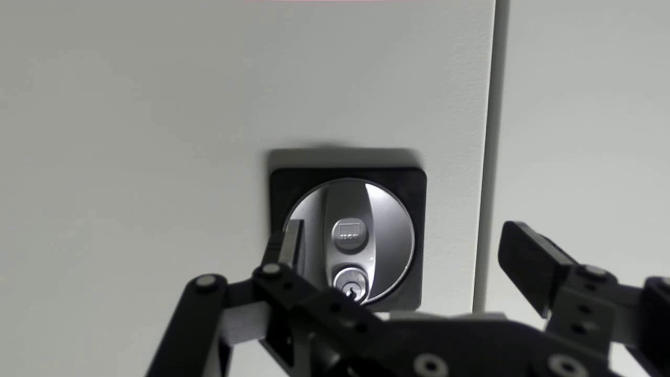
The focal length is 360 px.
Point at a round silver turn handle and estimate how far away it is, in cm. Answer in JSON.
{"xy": [350, 236], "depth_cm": 18.9}
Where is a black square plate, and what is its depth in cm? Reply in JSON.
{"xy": [411, 184], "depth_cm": 19.6}
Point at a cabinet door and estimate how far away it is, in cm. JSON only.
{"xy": [157, 131], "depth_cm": 18.9}
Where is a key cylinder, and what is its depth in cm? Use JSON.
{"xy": [352, 281], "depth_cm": 19.1}
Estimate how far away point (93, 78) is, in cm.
18.2
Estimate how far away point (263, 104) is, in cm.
18.8
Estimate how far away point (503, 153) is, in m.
0.199
